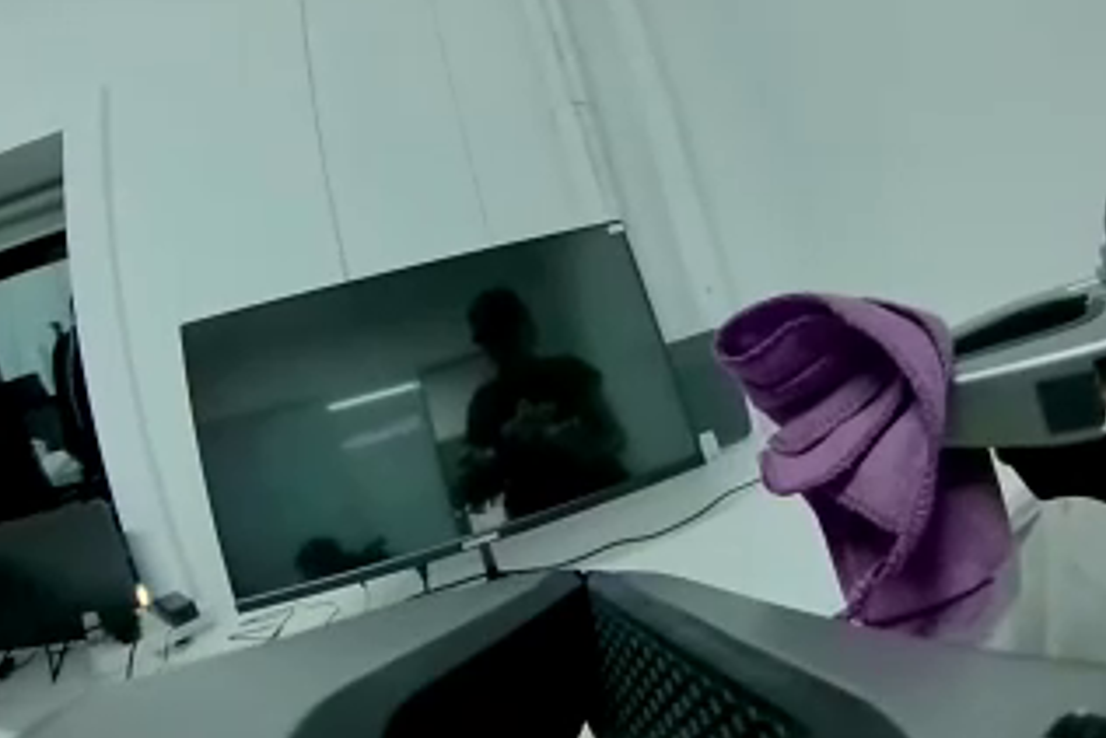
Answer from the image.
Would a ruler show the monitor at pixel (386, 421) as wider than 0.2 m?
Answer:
Yes
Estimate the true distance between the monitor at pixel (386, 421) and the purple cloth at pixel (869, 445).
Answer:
Approximately 59.0 cm
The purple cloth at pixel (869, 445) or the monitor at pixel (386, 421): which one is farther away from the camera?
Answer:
The monitor
